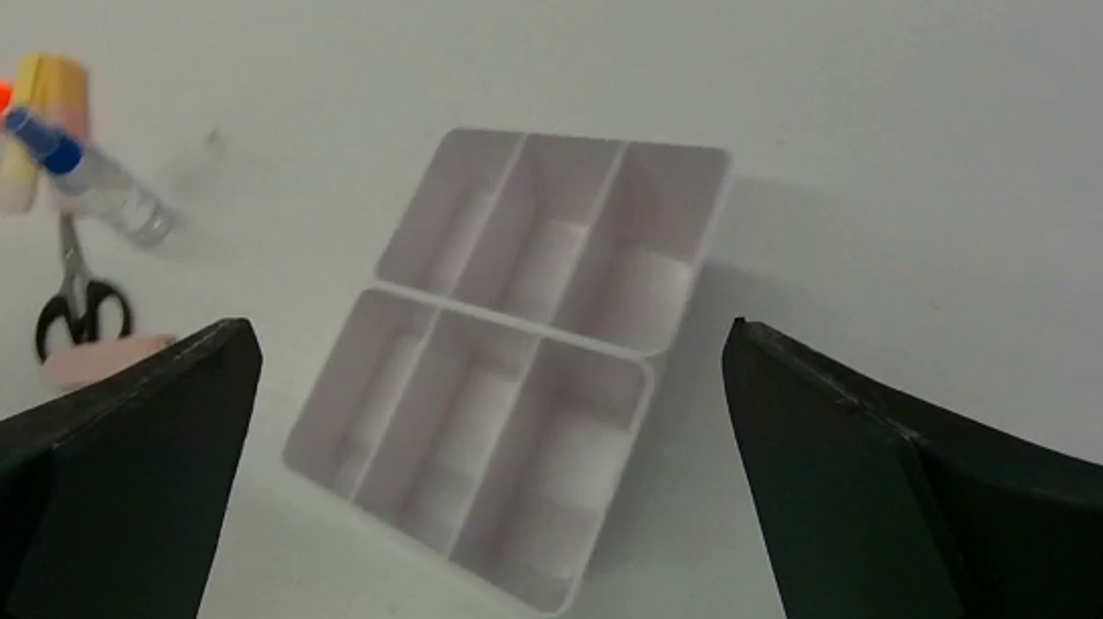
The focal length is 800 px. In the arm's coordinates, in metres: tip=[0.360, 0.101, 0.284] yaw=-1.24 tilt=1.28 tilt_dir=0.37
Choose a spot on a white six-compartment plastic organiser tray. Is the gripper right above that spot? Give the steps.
White six-compartment plastic organiser tray: pixel (476, 409)
Where the gripper would land: (557, 495)
Gap right in the image ≈ -0.042 m
Gap up in the image ≈ 0.044 m
Image right, in the arm's axes = (cos(yaw), sin(yaw)) = (cos(-1.24), sin(-1.24)) = (0.325, -0.946)
Image up, in the arm's axes = (-sin(yaw), cos(yaw)) = (0.946, 0.325)
Move = gap right * image right + gap up * image up = -0.042 * (0.325, -0.946) + 0.044 * (0.946, 0.325) = (0.028, 0.054) m
Target = tip + move = (0.360, 0.101) + (0.028, 0.054) = (0.388, 0.155) m
Length of the move = sqrt(0.028^2 + 0.054^2) = 0.061 m
Lined up (within 0.02 m)? 0.061 >= 0.02, so no
